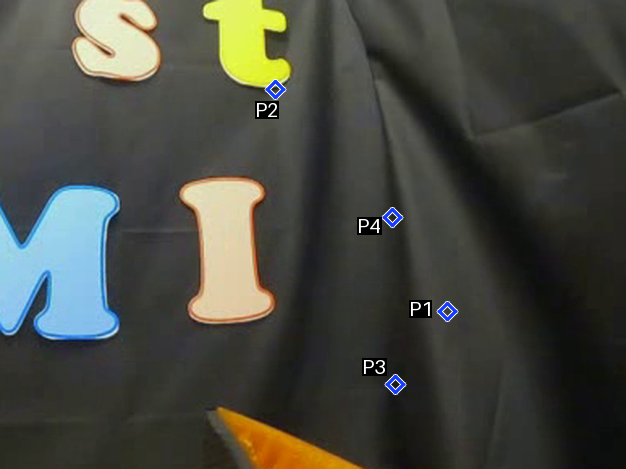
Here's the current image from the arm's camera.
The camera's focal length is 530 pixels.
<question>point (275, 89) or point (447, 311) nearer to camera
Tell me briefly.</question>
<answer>Point (447, 311), it seems.</answer>
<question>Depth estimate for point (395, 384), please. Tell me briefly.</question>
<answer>966 millimeters.</answer>
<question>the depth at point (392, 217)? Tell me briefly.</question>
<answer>1081 millimeters or so.</answer>
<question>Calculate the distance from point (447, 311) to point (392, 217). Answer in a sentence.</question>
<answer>They're about 264 millimeters apart.</answer>
